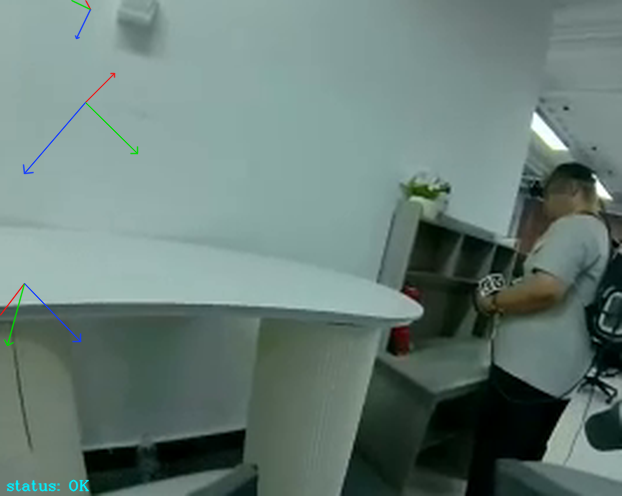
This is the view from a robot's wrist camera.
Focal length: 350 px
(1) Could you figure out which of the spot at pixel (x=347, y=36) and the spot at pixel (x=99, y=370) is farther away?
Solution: The spot at pixel (x=347, y=36).
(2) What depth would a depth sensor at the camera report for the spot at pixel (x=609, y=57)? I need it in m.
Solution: Approximately 1.829 m.
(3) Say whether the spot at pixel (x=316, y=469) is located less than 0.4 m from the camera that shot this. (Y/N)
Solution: N.
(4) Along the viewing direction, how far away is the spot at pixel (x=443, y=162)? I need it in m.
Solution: Approximately 1.457 m.
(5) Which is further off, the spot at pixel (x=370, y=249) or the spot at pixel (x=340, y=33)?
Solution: The spot at pixel (x=370, y=249).
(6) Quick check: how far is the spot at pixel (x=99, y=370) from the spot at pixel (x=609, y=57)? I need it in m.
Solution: Approximately 3.298 m.
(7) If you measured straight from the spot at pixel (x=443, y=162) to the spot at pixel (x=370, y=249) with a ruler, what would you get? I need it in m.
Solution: Approximately 0.523 m.
